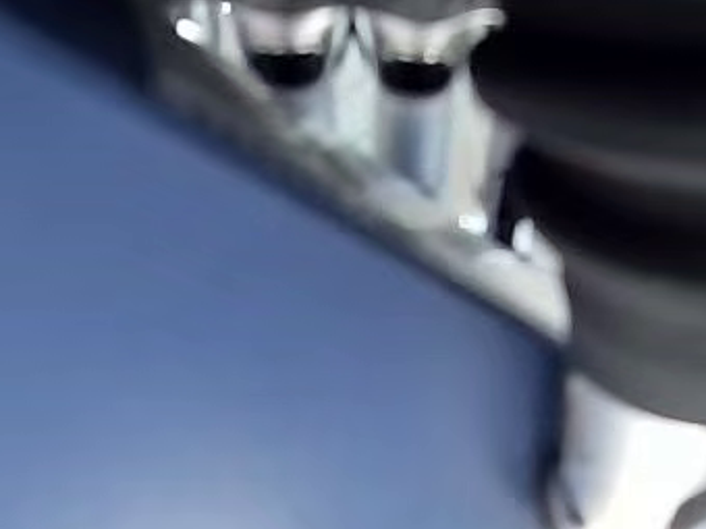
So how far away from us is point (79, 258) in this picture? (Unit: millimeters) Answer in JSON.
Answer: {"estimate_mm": 75}
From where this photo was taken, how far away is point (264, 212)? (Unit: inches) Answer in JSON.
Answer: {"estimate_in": 3.0}
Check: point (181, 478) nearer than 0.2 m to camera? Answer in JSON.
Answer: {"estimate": true}
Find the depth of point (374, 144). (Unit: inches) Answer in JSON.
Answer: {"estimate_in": 5.7}
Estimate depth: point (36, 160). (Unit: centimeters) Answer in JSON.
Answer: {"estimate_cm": 7.1}
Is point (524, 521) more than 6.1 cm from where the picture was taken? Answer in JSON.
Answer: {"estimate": true}
